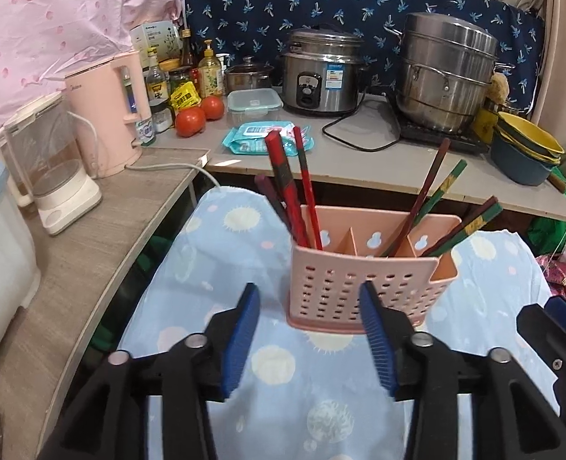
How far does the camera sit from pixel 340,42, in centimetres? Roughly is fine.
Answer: approximately 61 cm
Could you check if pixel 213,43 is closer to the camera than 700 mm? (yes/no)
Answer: no
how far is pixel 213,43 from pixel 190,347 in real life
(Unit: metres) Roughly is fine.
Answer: approximately 1.19 m
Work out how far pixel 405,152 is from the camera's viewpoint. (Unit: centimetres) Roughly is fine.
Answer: approximately 62 cm
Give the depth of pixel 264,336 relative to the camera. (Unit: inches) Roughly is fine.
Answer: approximately 12 in
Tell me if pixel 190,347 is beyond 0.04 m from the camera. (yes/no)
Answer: yes
